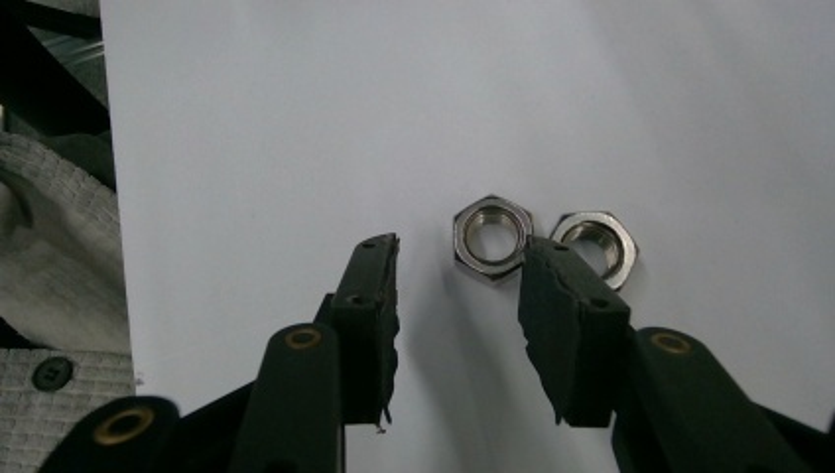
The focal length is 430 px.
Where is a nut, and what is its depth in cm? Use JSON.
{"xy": [495, 211], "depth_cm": 11.5}
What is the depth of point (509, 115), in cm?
13.0
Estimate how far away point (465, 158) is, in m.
0.13
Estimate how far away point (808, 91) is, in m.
0.12
